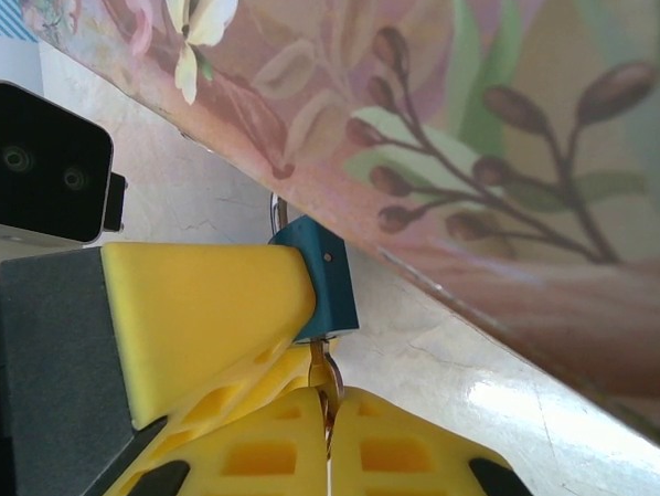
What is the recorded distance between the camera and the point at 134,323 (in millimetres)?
71

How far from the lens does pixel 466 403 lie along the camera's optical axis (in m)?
0.138

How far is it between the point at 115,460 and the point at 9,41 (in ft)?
2.085

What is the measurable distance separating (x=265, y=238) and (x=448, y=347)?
0.102m

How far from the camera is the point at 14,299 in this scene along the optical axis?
0.279ft

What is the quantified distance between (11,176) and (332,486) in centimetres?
12.7

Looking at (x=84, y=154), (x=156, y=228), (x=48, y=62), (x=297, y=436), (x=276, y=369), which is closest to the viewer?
(x=297, y=436)

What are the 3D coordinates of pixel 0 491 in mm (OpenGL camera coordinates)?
(-66, -48, -84)

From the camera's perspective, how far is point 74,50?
10.8 centimetres

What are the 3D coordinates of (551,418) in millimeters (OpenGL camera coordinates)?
(61, -47, -119)

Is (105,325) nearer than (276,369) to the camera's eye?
Yes

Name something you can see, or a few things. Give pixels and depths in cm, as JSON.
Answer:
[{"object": "padlock", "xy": [325, 280], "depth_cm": 9.0}, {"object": "thin key", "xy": [325, 371], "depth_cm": 10.0}]

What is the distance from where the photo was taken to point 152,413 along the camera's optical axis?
6.7 cm

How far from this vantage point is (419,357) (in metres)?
0.148

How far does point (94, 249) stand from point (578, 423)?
12.3 centimetres

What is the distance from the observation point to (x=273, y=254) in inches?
3.46

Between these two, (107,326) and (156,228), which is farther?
(156,228)

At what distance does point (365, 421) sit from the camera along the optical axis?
0.248 ft
